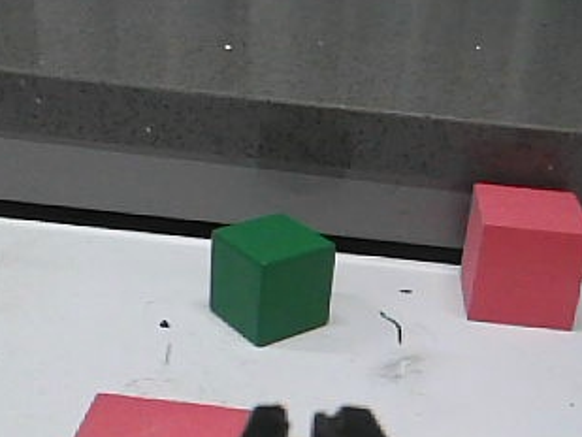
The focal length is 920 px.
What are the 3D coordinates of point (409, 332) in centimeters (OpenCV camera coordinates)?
(6.5, 6.2, 50.0)

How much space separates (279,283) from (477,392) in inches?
4.44

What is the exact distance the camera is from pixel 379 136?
0.553 metres

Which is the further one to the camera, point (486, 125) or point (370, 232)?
point (370, 232)

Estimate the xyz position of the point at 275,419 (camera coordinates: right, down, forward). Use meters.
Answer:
(-0.002, 0.025, 0.116)

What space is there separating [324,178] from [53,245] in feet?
0.557

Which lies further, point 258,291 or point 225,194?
point 225,194

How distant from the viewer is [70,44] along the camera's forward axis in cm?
63.0

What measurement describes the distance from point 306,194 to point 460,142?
3.95 inches

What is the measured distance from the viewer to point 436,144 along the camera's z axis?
55.0cm

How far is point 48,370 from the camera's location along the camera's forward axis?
1.464 ft

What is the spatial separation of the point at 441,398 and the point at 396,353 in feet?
0.139

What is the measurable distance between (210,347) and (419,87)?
0.762 feet

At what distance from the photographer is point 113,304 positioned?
50.6cm

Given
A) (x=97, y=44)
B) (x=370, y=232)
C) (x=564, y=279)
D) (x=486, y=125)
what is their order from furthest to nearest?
(x=97, y=44) > (x=370, y=232) > (x=486, y=125) > (x=564, y=279)

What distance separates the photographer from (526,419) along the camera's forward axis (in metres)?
0.435

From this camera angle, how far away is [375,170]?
1.846 feet

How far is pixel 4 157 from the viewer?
0.588 m

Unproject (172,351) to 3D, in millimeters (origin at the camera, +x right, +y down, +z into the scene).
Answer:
(-60, 67, 467)

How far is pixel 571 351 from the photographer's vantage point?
49.3 cm

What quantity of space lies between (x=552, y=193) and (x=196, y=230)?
0.223 metres

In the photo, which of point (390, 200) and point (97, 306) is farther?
point (390, 200)

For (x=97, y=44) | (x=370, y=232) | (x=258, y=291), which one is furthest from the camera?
(x=97, y=44)
